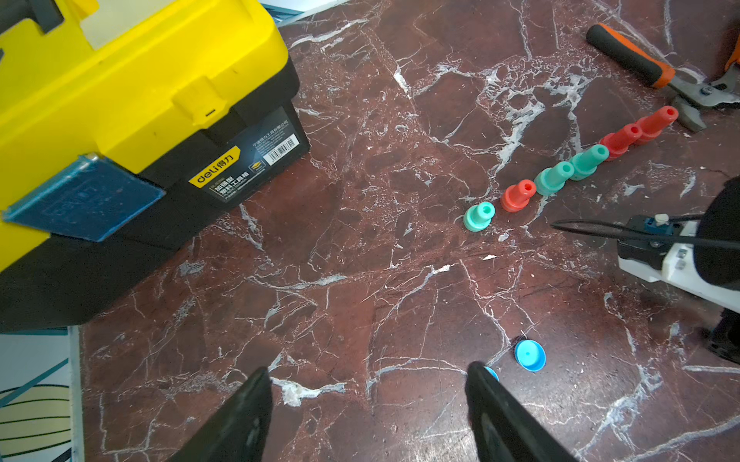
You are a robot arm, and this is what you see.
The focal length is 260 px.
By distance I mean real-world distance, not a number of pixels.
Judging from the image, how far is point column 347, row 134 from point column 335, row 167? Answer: About 47 millimeters
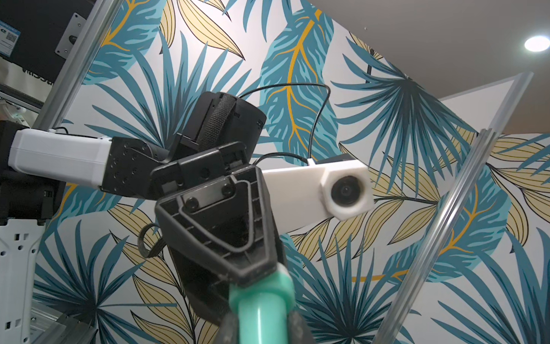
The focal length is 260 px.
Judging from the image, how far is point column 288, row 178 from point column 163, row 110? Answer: About 521 millimeters
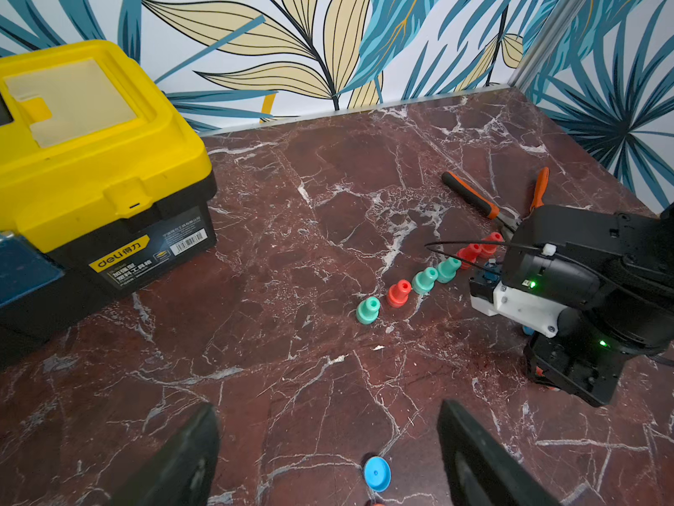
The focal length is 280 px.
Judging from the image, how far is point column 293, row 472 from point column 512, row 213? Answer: About 498 millimeters
